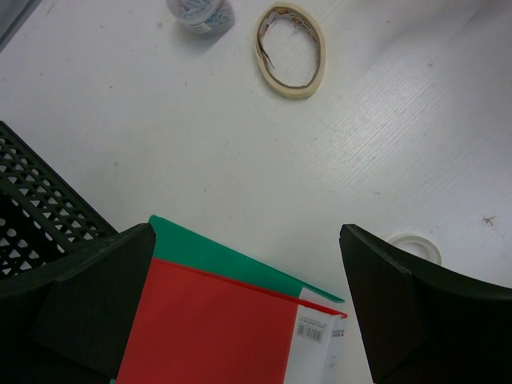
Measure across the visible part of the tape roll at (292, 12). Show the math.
Physical span ≈ 7.6 cm
Edge pixels: (255, 50), (325, 50)
Apparent span = 325 − 255 = 70 px
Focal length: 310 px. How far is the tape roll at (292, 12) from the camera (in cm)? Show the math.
Depth = focal length × physical span ÷ apparent span = 310 × 7.6 ÷ 70 = 33.7 cm
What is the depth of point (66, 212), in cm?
36.6
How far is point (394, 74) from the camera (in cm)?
32.6
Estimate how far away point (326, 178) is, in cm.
33.9
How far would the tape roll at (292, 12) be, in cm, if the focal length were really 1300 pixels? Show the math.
Depth = focal length × physical span ÷ apparent span = 1300 × 7.6 ÷ 70 = 141.1 cm
